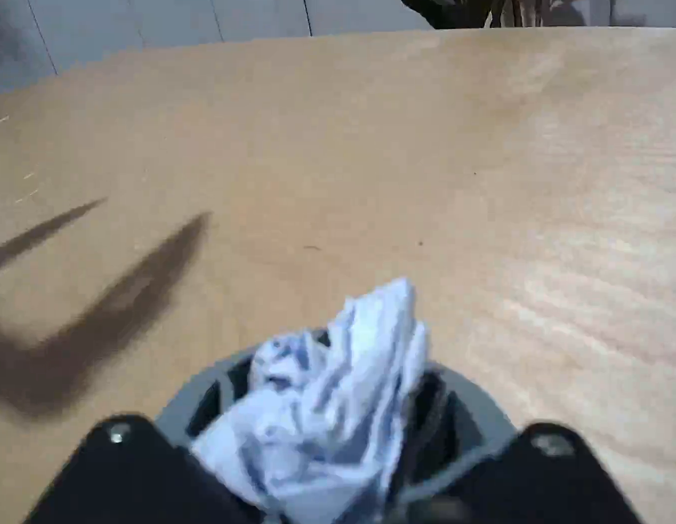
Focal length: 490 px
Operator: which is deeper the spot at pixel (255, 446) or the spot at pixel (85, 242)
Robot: The spot at pixel (85, 242)
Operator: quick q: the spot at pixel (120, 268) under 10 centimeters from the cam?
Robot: No
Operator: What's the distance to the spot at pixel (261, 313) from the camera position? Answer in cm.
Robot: ~15.8 centimeters
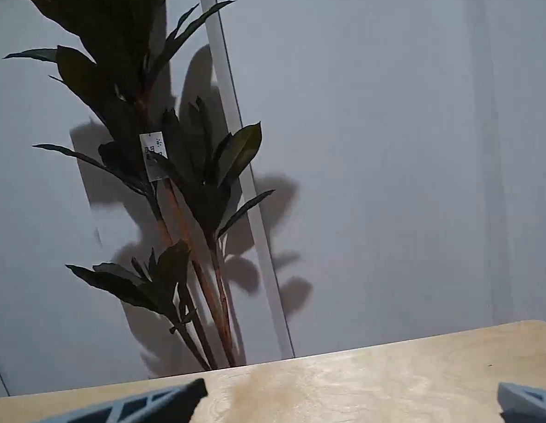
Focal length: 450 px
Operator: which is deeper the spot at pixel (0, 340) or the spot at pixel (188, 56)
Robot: The spot at pixel (0, 340)
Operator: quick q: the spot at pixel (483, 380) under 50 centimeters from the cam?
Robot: Yes
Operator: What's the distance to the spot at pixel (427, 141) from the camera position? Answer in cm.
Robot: ~149.6 centimeters
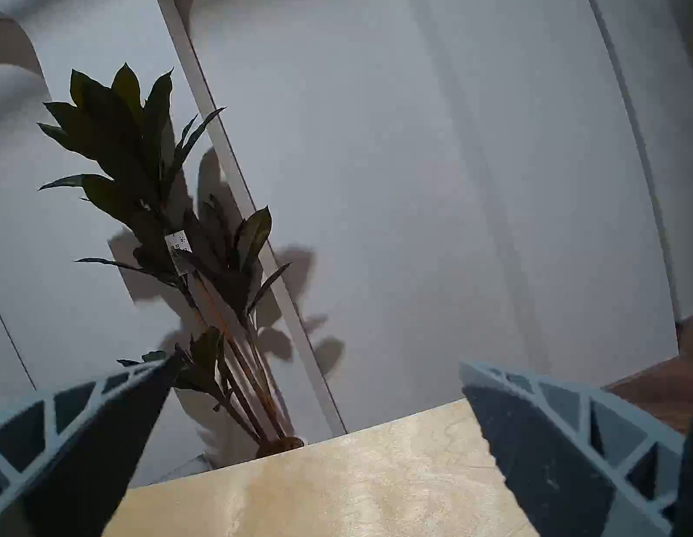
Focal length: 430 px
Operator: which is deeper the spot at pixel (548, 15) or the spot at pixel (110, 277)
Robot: The spot at pixel (110, 277)
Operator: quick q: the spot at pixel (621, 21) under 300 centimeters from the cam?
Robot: Yes
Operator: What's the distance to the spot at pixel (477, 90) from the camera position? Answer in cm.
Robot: ~127.1 centimeters
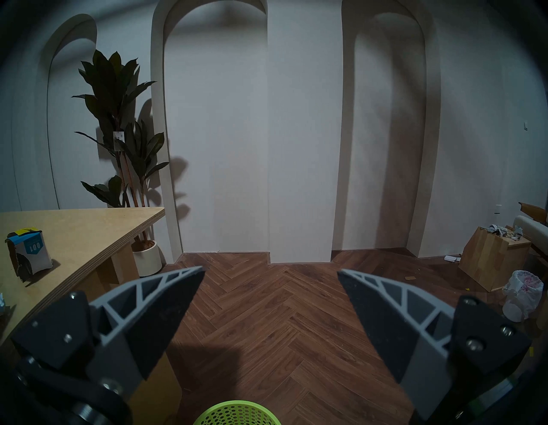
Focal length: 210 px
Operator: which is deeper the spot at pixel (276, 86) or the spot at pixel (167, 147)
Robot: The spot at pixel (167, 147)
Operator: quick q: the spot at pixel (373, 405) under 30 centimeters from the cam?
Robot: No
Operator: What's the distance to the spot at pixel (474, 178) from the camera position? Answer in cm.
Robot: ~149.5 centimeters
